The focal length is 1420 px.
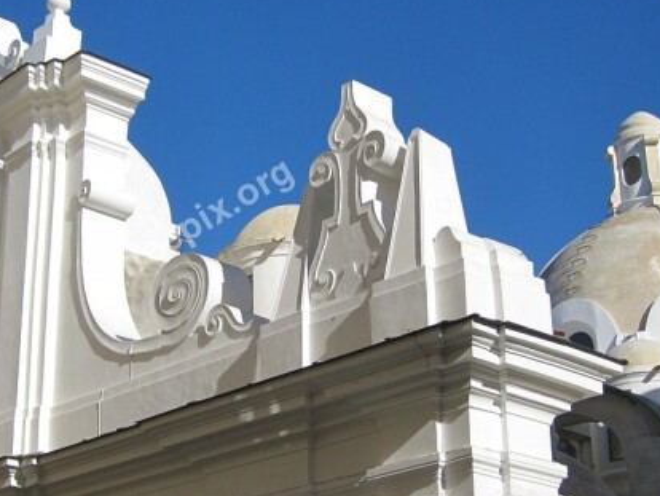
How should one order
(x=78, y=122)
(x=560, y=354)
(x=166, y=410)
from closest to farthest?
(x=560, y=354) < (x=166, y=410) < (x=78, y=122)

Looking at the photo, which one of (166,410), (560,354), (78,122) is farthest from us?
(78,122)

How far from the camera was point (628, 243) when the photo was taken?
3175cm

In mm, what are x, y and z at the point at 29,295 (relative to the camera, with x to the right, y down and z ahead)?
(-3249, 516, 15175)

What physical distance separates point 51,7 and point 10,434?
517 cm

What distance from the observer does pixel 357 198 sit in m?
11.7

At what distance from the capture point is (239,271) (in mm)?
14087

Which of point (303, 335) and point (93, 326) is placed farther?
point (93, 326)

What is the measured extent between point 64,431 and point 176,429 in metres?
2.54

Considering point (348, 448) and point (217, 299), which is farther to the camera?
point (217, 299)

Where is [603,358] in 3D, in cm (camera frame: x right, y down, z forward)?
(209, 85, 1101)

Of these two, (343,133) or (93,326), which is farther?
(93,326)

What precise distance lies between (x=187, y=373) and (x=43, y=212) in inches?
140

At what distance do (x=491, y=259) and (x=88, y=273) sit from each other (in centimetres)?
543

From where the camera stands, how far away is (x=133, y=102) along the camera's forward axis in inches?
616

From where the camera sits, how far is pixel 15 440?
14447 millimetres

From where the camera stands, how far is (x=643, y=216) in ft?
107

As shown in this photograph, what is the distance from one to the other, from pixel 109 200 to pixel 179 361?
2776 millimetres

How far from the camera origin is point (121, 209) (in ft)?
50.4

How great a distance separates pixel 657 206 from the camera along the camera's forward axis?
33551mm

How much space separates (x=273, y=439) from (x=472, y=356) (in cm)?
214

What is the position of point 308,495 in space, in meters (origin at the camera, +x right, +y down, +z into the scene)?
(-0.17, 1.94, 11.13)

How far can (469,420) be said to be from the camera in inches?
403
